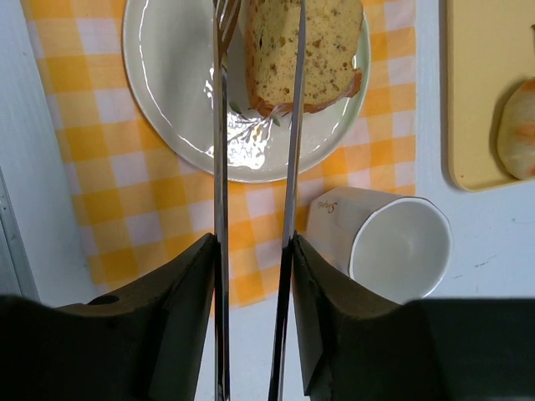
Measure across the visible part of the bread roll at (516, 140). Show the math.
Physical size ≈ 9.4 cm
Edge pixels: (516, 91), (516, 177)
Size in the image = 177 - 91 = 86 px
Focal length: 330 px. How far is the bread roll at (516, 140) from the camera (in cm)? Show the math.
Distance = focal length * physical size / size in the image = 330 * 9.4 / 86 = 36.1 cm
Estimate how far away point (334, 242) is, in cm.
24.6
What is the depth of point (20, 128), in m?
0.243
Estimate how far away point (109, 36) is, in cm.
24.5
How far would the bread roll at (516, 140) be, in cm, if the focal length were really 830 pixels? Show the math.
Distance = focal length * physical size / size in the image = 830 * 9.4 / 86 = 90.7 cm
